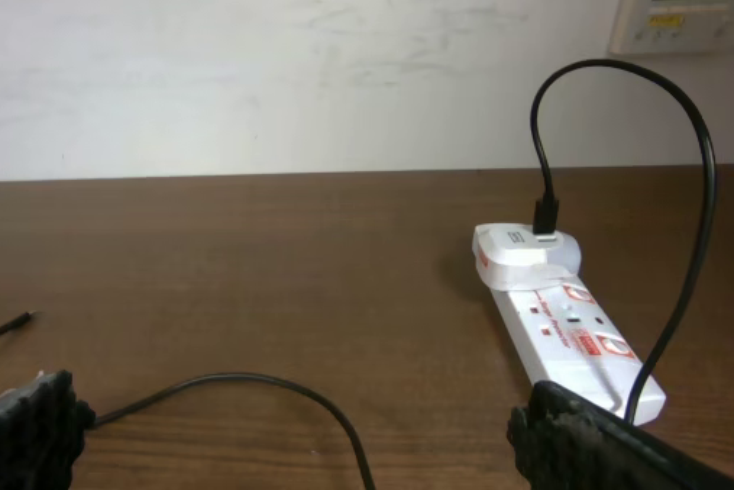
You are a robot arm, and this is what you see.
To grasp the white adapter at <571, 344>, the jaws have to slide right.
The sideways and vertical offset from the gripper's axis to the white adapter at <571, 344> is 17.1 cm right and 12.2 cm down.
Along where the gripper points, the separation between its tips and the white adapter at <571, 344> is 17.2 cm.
